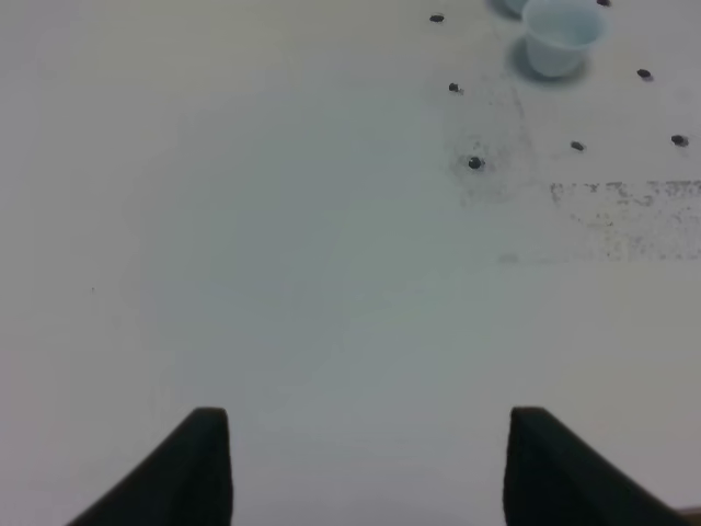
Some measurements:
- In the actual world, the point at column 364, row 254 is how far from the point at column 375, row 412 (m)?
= 0.086
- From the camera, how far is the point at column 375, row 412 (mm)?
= 290
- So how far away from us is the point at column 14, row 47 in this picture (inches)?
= 16.8
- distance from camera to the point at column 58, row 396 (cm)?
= 29.0
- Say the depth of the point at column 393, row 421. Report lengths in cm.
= 28.8
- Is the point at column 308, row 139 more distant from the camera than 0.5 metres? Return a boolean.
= False
